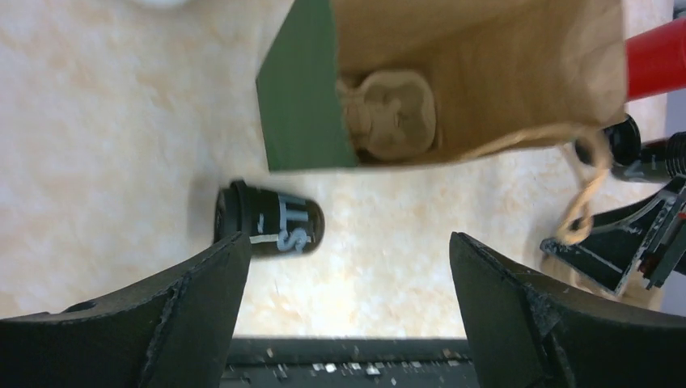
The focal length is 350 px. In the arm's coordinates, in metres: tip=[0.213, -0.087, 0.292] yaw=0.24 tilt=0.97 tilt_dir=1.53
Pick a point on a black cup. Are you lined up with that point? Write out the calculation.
Black cup: pixel (279, 217)
Spot straight below the gripper: (269, 223)
Offset right in the image ≈ 0.011 m
Offset up in the image ≈ 0.004 m
Image right, in the arm's axes = (cos(yaw), sin(yaw)) = (cos(0.24), sin(0.24)) = (0.971, 0.238)
Image up, in the arm's axes = (-sin(yaw), cos(yaw)) = (-0.238, 0.971)
Move = offset right × image right + offset up × image up = 0.011 × (0.971, 0.238) + 0.004 × (-0.238, 0.971) = (0.010, 0.007) m
Goal = tip + move = (0.213, -0.087) + (0.010, 0.007) = (0.223, -0.080) m
Length of the move = √(0.010² + 0.007²) = 0.012 m
Lined up (within 0.02 m)? 0.012 < 0.02, so yes
